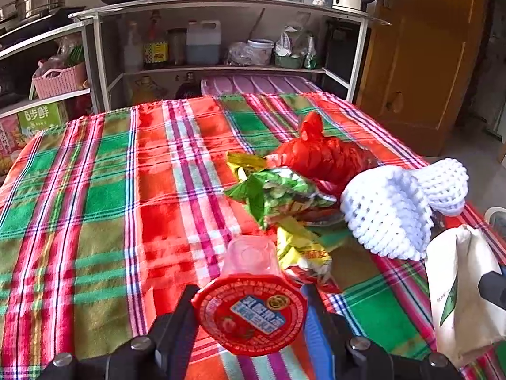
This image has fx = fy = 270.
How far does the red plastic bag at 317,156 sit from the red foil lid at 253,314?

6.5 inches

Do you know how wide the red foil lid is?

1.7 inches

Say which is nearer to the lens: the red foil lid or the red plastic bag at 317,156.

the red foil lid

